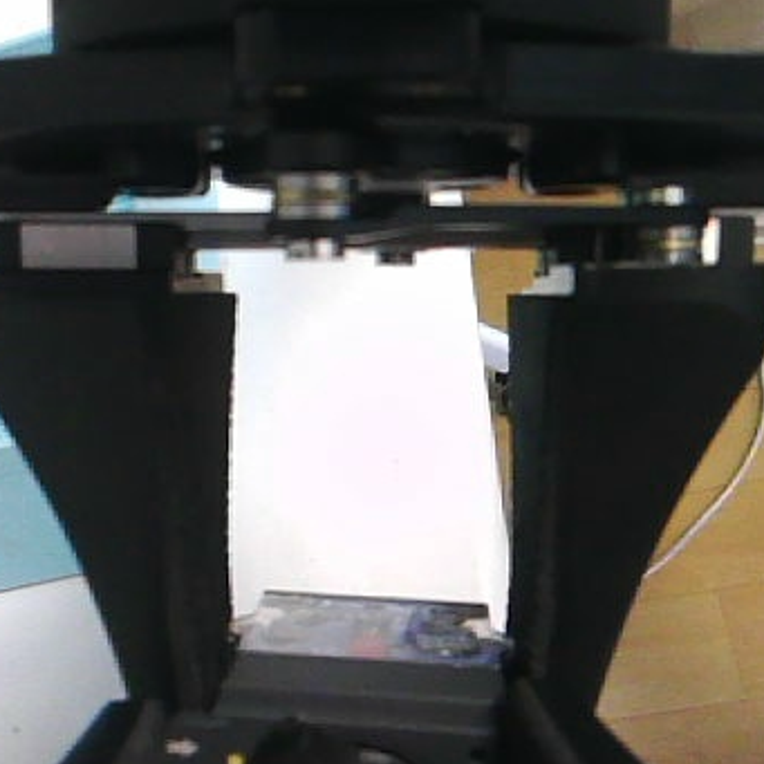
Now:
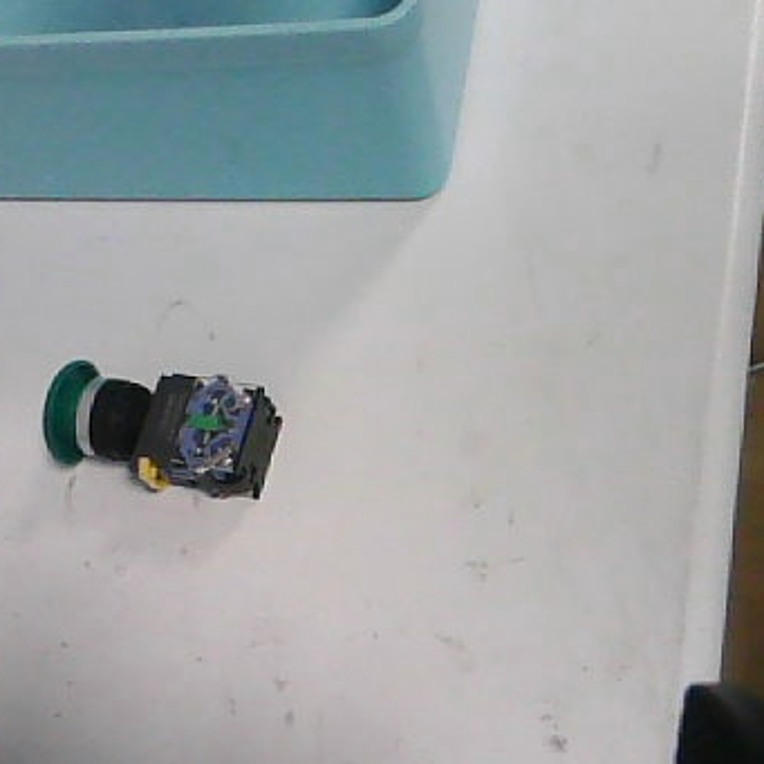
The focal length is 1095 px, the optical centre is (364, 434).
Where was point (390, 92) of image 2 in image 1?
hidden
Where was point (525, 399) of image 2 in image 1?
hidden
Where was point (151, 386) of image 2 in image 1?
out of view
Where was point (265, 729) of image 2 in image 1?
out of view
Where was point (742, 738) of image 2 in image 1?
on the gripper
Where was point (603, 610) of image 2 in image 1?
out of view
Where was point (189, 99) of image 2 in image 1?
out of view
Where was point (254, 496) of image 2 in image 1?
out of view
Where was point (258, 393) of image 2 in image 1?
out of view
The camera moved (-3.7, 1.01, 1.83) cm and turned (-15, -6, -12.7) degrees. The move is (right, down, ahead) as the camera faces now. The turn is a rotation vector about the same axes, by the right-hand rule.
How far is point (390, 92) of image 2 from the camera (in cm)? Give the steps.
In image 1: hidden, so can't triangulate
Depth by eye ≈ 34.9 cm
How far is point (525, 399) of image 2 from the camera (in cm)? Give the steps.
In image 1: hidden, so can't triangulate
Depth by eye ≈ 37.1 cm
